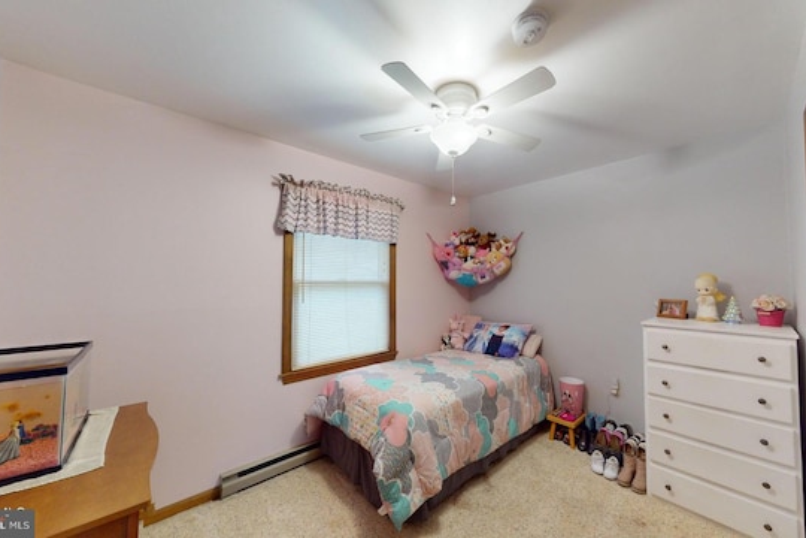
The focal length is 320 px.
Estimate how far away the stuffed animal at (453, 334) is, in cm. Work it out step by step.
Endpoints: (456, 314), (456, 349)
Physical span ≈ 37.3 cm
Apparent span = 349 − 314 = 35 px
Depth = focal length × physical span / apparent span = 320 × 37.3 / 35 = 341.0 cm
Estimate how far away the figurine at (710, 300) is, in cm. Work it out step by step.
Endpoints: (710, 273), (711, 322)
Physical span ≈ 32.5 cm
Apparent span = √((711 − 710)² + (322 − 273)²) = 49 px
Depth = focal length × physical span / apparent span = 320 × 32.5 / 49 = 212.2 cm
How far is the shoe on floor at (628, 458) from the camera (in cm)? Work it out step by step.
Endpoints: (634, 435), (624, 487)
Physical span ≈ 36.4 cm
Apparent span = √((634 − 624)² + (487 − 435)²) = 53 px
Depth = focal length × physical span / apparent span = 320 × 36.4 / 53 = 219.8 cm
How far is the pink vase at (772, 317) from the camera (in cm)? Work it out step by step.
Endpoints: (756, 318), (784, 318)
Physical span ≈ 16.6 cm
Apparent span = 784 − 756 = 28 px
Depth = focal length × physical span / apparent span = 320 × 16.6 / 28 = 189.7 cm
